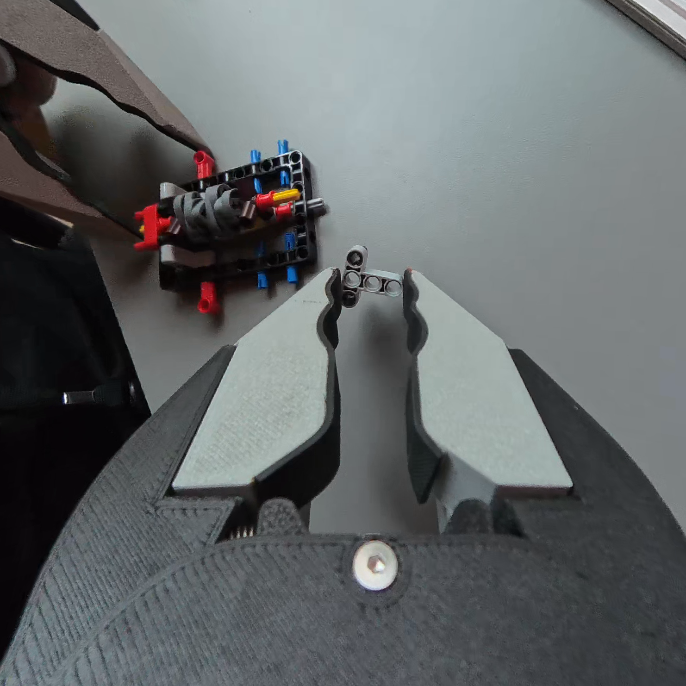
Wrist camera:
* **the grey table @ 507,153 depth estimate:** 14.1 cm
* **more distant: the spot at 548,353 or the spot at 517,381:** the spot at 548,353
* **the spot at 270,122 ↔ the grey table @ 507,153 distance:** 12.3 cm
